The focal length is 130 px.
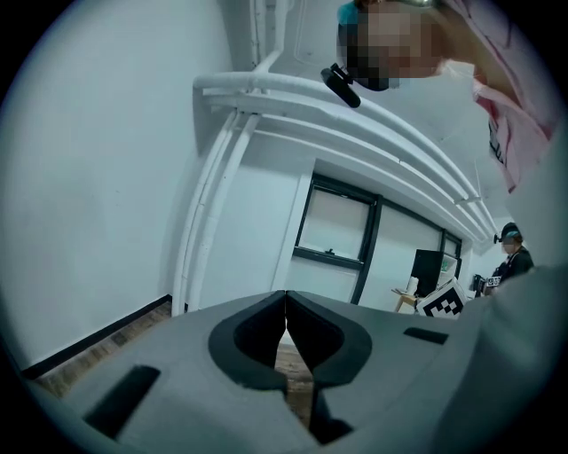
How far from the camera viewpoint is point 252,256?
3.645 ft

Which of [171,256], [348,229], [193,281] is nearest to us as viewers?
[193,281]

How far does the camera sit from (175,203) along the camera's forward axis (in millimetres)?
1022

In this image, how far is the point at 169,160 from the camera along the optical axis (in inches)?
31.80

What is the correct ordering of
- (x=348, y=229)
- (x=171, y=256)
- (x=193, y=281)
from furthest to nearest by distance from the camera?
(x=348, y=229), (x=171, y=256), (x=193, y=281)

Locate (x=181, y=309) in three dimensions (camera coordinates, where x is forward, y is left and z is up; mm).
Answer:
(877, 864, -707)

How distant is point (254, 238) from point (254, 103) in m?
1.134

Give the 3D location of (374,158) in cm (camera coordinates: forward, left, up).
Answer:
(116.7, -95.6, 72.6)

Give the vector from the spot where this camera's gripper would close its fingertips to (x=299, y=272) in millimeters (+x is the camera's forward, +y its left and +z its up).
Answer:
(1318, -173, -448)

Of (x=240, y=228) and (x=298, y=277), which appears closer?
(x=240, y=228)

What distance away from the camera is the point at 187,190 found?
3.686 ft

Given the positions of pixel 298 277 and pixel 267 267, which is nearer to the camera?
pixel 267 267

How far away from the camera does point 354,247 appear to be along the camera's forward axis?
1492 millimetres

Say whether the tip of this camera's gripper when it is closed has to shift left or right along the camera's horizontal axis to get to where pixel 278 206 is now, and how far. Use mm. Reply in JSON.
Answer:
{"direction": "left", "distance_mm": 49}

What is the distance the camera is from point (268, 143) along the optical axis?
1.165 m

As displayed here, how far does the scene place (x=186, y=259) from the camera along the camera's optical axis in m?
0.883

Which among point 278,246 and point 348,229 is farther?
point 348,229

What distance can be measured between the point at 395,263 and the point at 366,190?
1.063 meters

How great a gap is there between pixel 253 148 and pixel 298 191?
607 mm

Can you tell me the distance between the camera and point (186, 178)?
108.0 centimetres

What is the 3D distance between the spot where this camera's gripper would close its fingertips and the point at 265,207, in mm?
1058

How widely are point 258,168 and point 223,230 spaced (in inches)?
25.07

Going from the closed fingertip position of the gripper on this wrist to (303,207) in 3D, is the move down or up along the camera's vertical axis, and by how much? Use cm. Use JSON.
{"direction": "up", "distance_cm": 22.7}

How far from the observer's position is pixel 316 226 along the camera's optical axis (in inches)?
58.43

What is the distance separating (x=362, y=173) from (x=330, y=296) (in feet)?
4.582

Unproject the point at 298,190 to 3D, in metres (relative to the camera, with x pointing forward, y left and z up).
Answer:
(1.150, -0.136, 0.324)

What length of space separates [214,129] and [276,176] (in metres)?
0.912
